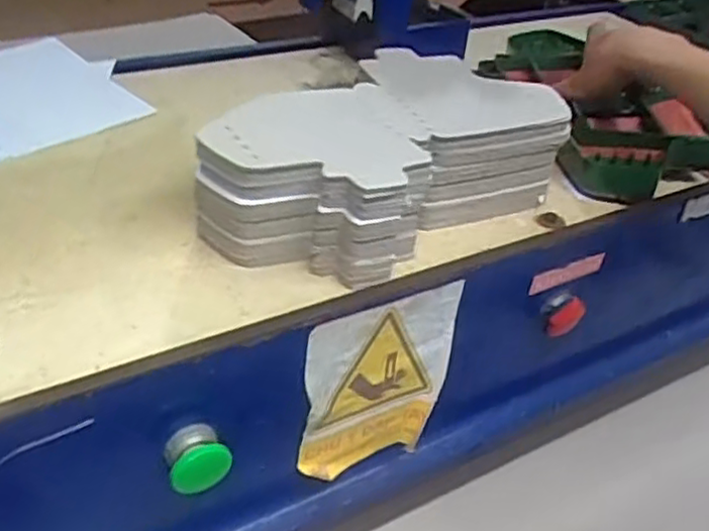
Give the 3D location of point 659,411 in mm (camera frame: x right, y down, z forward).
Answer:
(365, 175, 855)

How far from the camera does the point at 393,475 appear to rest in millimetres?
598

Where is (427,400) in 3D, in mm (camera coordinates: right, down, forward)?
(59, 109, 576)

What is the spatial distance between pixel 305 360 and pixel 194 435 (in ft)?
0.277

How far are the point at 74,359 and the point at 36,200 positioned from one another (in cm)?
18.1

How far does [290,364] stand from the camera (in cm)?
46.8

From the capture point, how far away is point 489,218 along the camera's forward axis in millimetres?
573

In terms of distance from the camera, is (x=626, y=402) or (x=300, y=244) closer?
(x=300, y=244)

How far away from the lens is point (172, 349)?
0.417 meters

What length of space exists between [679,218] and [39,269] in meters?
0.523

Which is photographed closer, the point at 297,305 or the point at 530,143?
the point at 297,305

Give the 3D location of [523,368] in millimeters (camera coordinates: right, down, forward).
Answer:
(157, 96, 660)

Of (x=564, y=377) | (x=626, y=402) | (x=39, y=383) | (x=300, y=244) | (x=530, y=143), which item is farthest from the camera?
(x=626, y=402)

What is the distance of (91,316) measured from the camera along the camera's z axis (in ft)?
1.468

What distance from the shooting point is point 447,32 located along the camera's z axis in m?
0.883

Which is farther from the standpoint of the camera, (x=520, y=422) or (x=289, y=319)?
(x=520, y=422)

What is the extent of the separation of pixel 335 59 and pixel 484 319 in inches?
15.13

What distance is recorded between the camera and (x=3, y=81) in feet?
2.433

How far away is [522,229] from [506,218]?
17 millimetres

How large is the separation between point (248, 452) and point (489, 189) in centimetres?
27.0

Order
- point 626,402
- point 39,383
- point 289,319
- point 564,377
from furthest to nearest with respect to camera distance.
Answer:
point 626,402, point 564,377, point 289,319, point 39,383

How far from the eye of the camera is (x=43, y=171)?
57.3 cm

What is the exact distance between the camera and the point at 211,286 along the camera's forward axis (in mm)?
481
